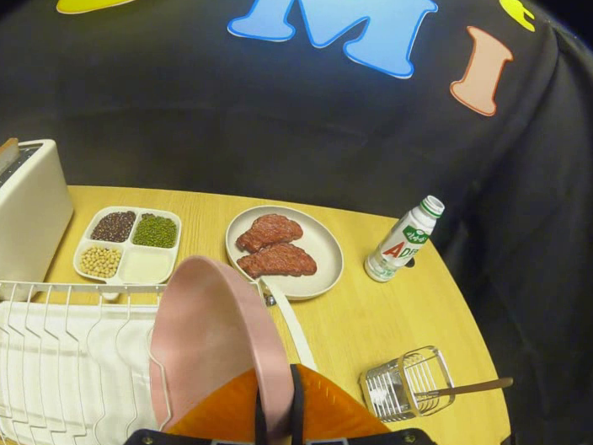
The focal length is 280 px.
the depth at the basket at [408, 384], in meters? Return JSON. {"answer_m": 0.233}
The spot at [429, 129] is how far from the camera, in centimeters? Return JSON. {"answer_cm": 55.8}
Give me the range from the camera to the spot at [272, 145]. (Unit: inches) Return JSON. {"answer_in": 20.9}
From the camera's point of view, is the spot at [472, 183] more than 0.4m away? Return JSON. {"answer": true}
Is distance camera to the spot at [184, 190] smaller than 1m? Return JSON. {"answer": true}
